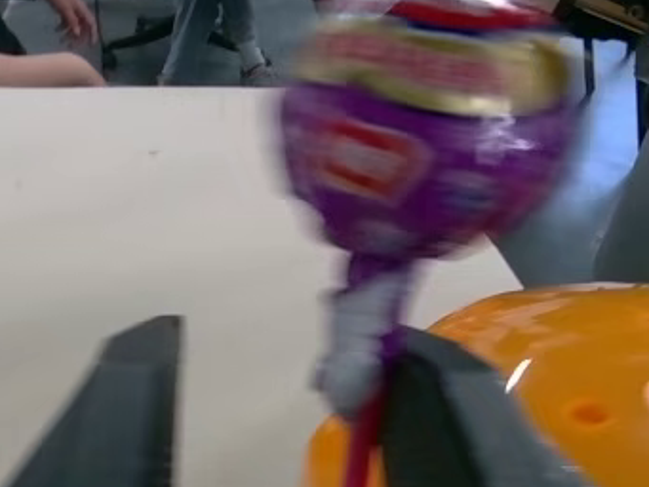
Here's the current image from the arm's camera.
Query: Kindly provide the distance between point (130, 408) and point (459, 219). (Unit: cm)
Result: The distance is about 4.5 cm.
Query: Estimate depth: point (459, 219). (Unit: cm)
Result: I'd estimate 9.3 cm.
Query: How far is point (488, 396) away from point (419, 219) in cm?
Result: Best guess: 2.3 cm.
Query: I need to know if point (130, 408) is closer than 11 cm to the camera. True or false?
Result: true
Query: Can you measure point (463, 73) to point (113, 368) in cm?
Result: About 5.5 cm.
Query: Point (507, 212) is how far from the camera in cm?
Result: Roughly 9.5 cm from the viewpoint.
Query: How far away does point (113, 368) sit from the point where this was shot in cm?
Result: Looks like 8.2 cm.
